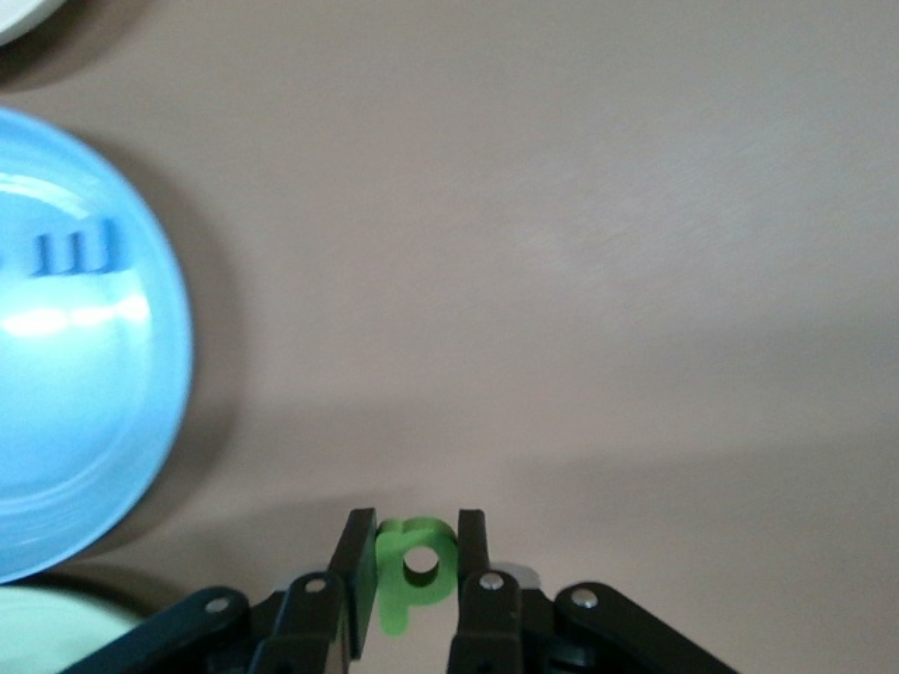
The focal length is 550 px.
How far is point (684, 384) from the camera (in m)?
0.25
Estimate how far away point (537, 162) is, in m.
0.25
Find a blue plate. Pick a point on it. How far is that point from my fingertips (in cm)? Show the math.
Where the fingertips would meet: pixel (416, 537), depth ≈ 16.4 cm
Blue plate: pixel (94, 319), depth ≈ 24.5 cm
Ahead = object depth - fingertip depth = 24.5 - 16.4 = 8.1 cm
Right of the fingertips ≈ -15.2 cm
Down from the fingertips ≈ -6.9 cm
Total distance = √(ahead² + right² + down²) = √(8.1² + (-15.2)² + (-6.9)²) = 18.6 cm
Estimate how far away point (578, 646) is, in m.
0.10
